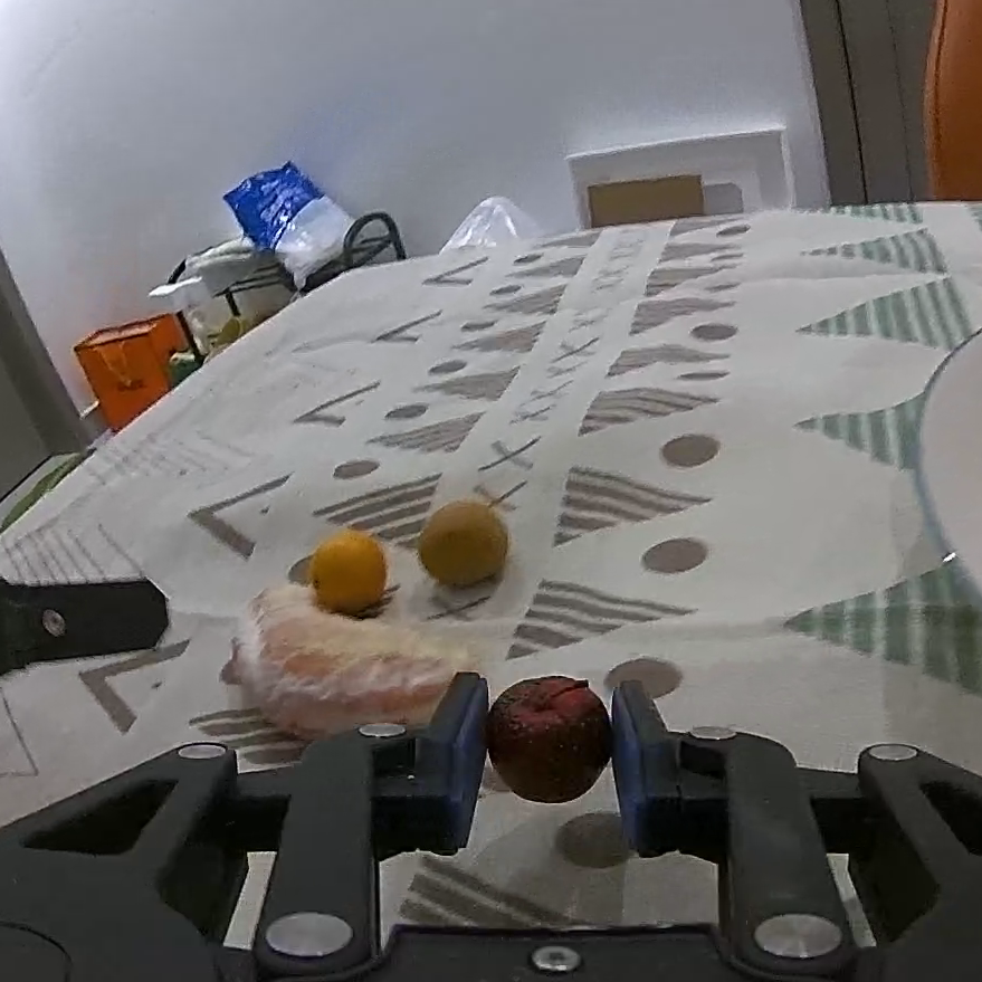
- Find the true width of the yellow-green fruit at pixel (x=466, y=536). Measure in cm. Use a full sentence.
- Edge to edge, the yellow-green fruit at pixel (x=466, y=536) spans 2.7 centimetres.
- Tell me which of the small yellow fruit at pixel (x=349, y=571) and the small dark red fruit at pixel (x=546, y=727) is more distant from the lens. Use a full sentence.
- Of the small yellow fruit at pixel (x=349, y=571) and the small dark red fruit at pixel (x=546, y=727), the one farther from the camera is the small yellow fruit.
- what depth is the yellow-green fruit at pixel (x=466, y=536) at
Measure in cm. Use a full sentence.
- Along the camera's viewing axis, the yellow-green fruit at pixel (x=466, y=536) is 24.2 centimetres out.
